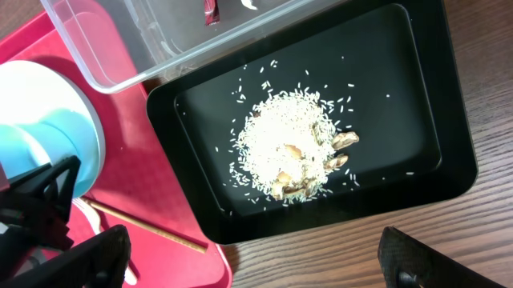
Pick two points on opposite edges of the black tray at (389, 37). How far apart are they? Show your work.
Physical size ≈ 27.0 cm
Edge pixels: (164, 149), (459, 87)
Apparent size = sqrt((459 - 164)^2 + (149 - 87)^2) = 301 px
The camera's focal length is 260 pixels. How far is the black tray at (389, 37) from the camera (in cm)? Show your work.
Depth = focal length * physical size / apparent size = 260 * 27.0 / 301 = 23.3 cm
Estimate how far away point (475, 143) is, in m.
0.249
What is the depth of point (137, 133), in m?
0.314
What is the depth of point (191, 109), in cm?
29.1
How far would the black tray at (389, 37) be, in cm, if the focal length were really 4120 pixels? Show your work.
Depth = focal length * physical size / apparent size = 4120 * 27.0 / 301 = 369.6 cm
